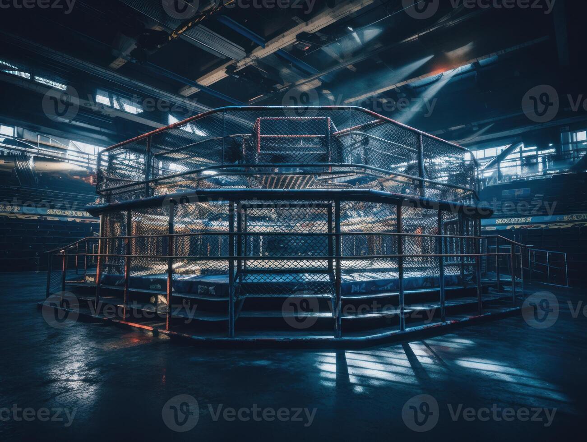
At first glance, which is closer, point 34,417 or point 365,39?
point 34,417

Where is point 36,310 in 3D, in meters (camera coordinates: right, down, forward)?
(-5.43, 1.88, 5.97)

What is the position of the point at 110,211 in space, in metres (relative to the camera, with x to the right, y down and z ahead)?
(-4.06, -0.22, 6.26)

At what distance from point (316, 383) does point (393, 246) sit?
5.02 m

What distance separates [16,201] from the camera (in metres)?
15.8

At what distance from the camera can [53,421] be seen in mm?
2076

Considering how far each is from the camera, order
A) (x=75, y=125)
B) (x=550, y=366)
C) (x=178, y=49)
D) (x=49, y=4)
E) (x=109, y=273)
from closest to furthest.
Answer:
(x=550, y=366), (x=109, y=273), (x=49, y=4), (x=178, y=49), (x=75, y=125)

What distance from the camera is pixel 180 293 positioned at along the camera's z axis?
4988mm

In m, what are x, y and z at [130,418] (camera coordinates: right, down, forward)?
(-1.21, 1.47, 2.10)

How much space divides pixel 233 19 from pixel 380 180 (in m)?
7.03

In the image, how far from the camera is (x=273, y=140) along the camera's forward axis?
703 cm

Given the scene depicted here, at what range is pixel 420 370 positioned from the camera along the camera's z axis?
115 inches

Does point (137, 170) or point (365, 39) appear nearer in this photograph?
point (137, 170)

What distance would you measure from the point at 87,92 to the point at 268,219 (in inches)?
468

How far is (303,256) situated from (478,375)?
2292 millimetres

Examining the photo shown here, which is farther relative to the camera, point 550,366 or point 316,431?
point 550,366

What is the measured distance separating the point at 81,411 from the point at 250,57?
1089cm

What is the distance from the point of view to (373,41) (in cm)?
966

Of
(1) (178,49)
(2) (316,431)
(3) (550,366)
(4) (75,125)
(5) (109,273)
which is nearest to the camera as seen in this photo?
(2) (316,431)

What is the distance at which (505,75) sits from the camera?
35.6ft

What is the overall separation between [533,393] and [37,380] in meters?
4.58

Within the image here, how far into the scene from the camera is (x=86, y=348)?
12.0ft

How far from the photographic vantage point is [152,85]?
1205 centimetres
